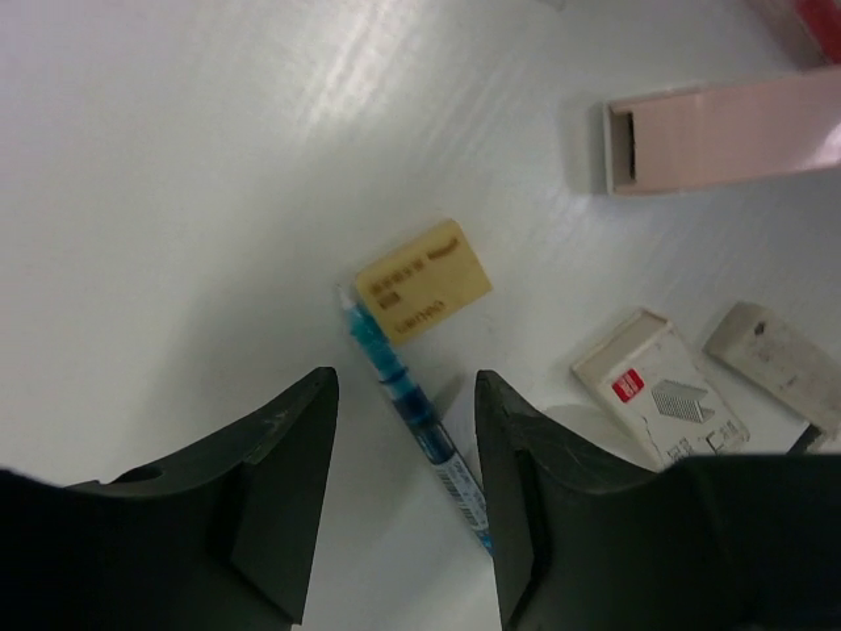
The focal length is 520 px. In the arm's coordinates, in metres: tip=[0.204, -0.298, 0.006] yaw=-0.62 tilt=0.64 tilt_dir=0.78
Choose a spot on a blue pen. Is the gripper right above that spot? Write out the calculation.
Blue pen: at (410, 401)
Where the gripper would land: (403, 378)
Gap right in the image ≈ 0.002 m
Gap up in the image ≈ -0.008 m
Image right, in the arm's axes = (cos(yaw), sin(yaw)) = (cos(-0.62), sin(-0.62)) = (0.814, -0.581)
Image up, in the arm's axes = (-sin(yaw), cos(yaw)) = (0.581, 0.814)
Move = gap right × image right + gap up × image up = 0.002 × (0.814, -0.581) + (-0.008) × (0.581, 0.814) = (-0.003, -0.008) m
Target = tip + move = (0.204, -0.298) + (-0.003, -0.008) = (0.201, -0.306) m
Length of the move = √((-0.003)² + (-0.008)²) = 0.009 m
Lined up (within 0.02 m)? 0.009 < 0.02, so yes
